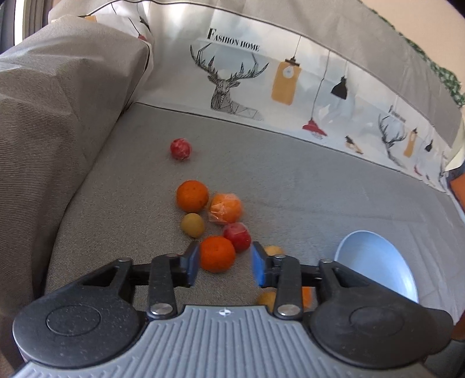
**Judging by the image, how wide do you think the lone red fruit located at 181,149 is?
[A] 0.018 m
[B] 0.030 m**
B

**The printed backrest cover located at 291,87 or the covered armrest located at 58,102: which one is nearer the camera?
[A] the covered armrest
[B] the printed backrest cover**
A

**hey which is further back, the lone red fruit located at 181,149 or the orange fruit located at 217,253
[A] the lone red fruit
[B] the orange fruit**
A

